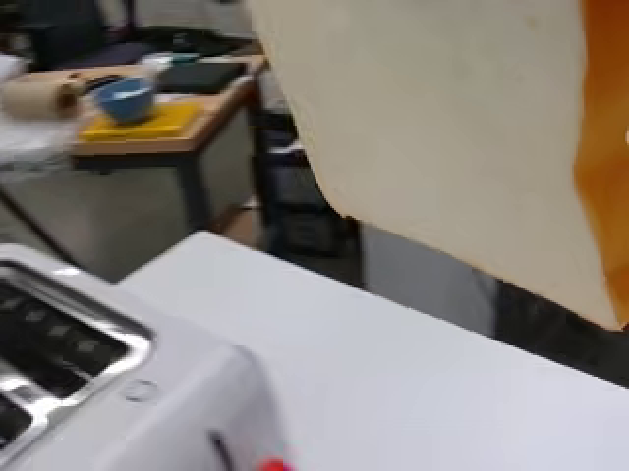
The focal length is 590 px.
estimated depth of the point at column 95, row 440 (millimetres): 234
the point at column 244, row 399 distance from viewpoint (millimetres): 263
pixel of the white two-slot toaster: column 109, row 391
